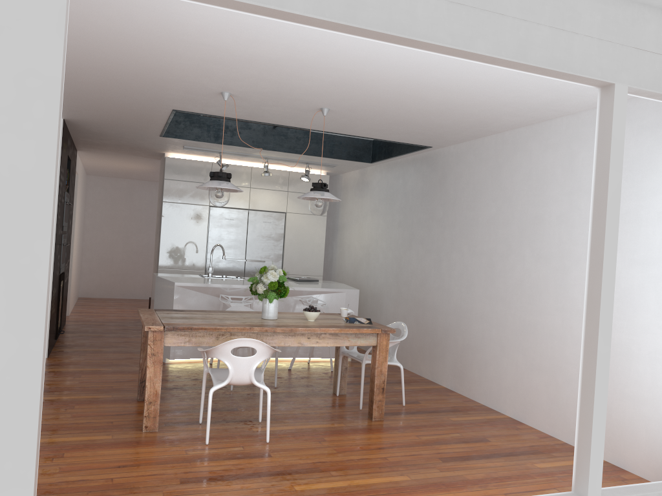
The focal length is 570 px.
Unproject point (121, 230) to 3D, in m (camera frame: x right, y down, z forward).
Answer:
(-4.36, -0.36, 11.97)

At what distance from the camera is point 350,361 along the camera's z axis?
6.85 m

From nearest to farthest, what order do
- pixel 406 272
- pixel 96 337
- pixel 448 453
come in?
pixel 448 453 → pixel 406 272 → pixel 96 337

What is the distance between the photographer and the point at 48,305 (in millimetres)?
2034

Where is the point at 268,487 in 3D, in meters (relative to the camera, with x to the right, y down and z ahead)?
(-0.34, 1.32, 3.16)

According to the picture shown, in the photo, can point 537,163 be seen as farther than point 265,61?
Yes

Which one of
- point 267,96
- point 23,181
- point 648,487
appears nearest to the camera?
point 23,181

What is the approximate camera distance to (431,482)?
11.1 ft

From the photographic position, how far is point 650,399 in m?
3.66

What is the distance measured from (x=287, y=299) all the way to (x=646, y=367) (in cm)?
382

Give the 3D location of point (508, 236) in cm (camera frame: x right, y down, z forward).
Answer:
(157, -10, 508)

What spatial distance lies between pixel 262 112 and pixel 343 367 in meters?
2.42

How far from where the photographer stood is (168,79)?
166 inches

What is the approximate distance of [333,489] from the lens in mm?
3195

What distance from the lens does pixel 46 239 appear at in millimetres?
1967

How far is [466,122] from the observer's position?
16.3 feet

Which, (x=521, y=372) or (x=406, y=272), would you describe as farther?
(x=406, y=272)

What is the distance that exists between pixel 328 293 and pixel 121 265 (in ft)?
22.5

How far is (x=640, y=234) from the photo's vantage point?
150 inches

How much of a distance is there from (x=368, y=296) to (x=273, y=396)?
2.92m

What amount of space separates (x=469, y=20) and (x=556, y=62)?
20.9 inches

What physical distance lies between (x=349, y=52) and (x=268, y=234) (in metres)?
5.17
